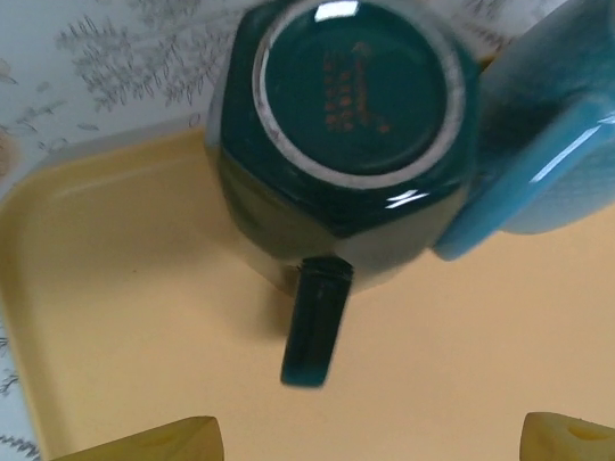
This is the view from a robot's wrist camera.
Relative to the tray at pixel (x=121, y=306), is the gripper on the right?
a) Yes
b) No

a

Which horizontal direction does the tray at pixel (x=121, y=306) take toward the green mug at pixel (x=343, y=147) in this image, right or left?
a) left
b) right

b

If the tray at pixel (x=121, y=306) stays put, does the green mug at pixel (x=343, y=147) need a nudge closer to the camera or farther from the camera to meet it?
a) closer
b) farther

b

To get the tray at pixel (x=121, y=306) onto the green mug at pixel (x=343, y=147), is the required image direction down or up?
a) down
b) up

b

